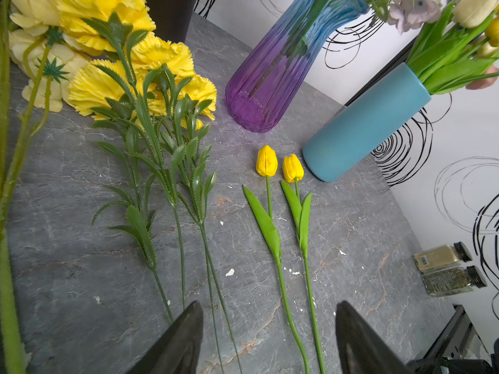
In the camera image, which one lacks the other on its left side: the purple vase near (x=263, y=86) or the blue vase near (x=367, y=122)?
=> the purple vase
So that the arms' paths don't cross, which object should the left-hand arm in the image handle, the blue vase near (x=367, y=122) or the purple vase near (x=263, y=86)?
=> the purple vase
